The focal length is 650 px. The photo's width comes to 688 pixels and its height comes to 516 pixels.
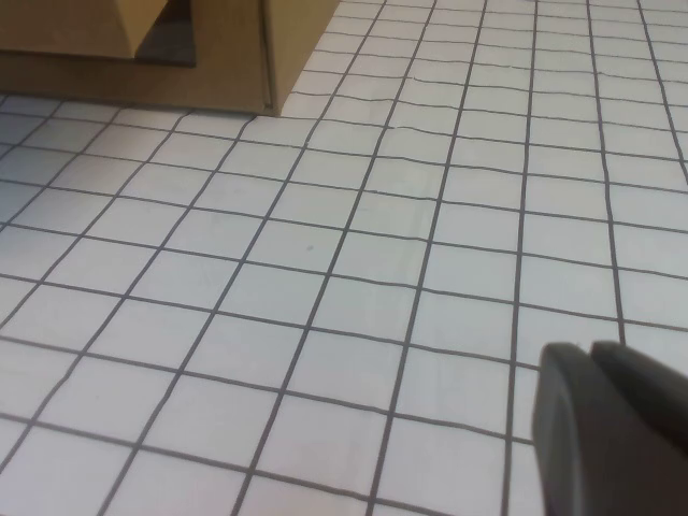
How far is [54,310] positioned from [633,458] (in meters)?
0.305

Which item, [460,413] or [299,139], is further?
[299,139]

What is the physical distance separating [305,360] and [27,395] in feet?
0.397

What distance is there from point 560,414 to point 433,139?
1.219ft

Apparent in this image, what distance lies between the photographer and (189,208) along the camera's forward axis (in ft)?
1.267

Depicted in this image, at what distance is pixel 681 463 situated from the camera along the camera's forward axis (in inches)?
2.74

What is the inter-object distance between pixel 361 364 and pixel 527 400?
0.237 ft

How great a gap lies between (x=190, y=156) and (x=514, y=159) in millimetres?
211

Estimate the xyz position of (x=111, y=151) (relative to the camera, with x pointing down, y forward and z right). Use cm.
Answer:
(-7.7, 43.7, -15.0)

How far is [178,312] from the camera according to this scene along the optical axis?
32.0 cm

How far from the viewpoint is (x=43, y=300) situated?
328 millimetres

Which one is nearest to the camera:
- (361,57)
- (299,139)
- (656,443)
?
(656,443)

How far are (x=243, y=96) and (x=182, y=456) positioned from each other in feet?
0.908

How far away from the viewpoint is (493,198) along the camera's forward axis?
0.388 meters

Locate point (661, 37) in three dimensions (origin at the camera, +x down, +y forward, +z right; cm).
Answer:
(-19.9, 56.8, 28.3)

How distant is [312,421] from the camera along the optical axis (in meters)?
0.270

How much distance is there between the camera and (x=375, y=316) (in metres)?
0.315

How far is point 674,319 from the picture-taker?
0.310 m

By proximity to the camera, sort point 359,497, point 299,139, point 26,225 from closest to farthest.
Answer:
point 359,497
point 26,225
point 299,139

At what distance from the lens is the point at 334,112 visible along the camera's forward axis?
473mm

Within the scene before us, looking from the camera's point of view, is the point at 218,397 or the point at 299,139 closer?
the point at 218,397

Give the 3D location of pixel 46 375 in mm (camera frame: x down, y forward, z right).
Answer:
(49, 291, -128)

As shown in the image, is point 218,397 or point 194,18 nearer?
point 218,397
